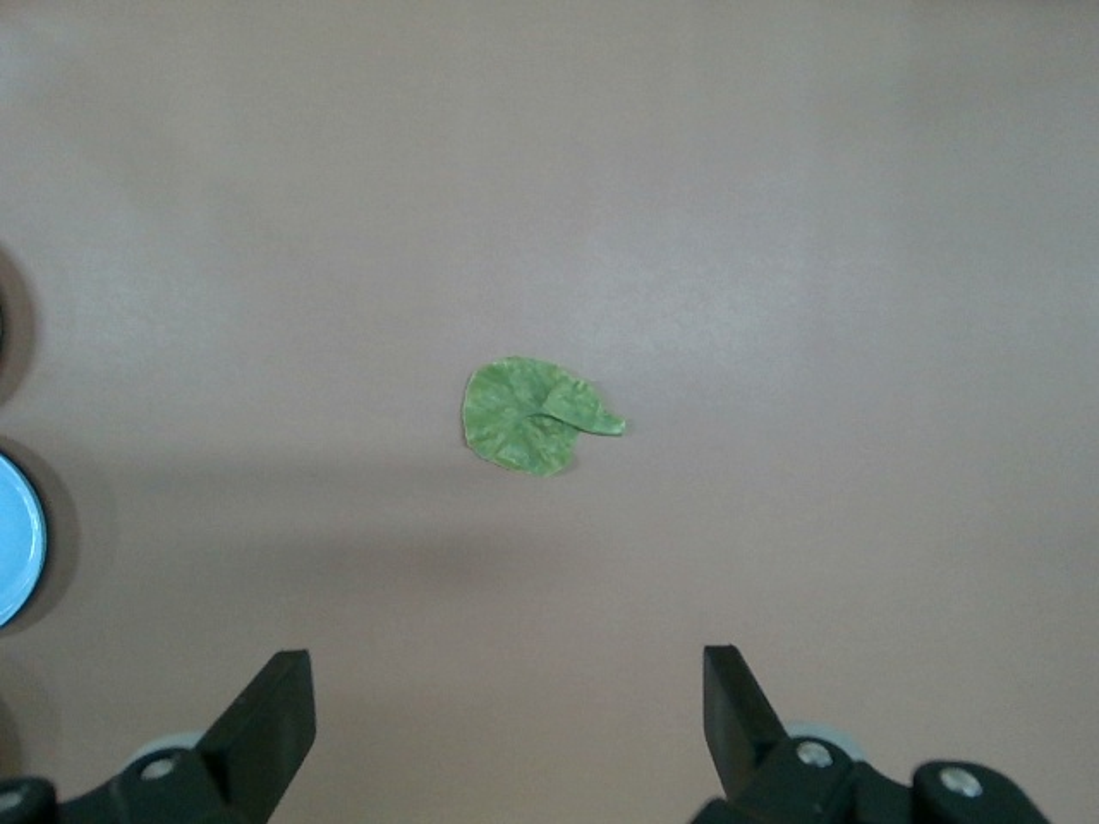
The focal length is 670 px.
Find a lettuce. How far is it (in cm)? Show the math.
Position in the image: (529, 414)
Endpoints: (462, 399), (609, 435)
Apparent size = sqrt((609 - 462)**2 + (435 - 399)**2) = 151 px
Real size ~ 13.9 cm
Depth = focal length * real size / apparent size = 670 * 13.9 / 151 = 61.7 cm
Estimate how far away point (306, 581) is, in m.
0.629
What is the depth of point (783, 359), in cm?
60.6
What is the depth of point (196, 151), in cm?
59.9
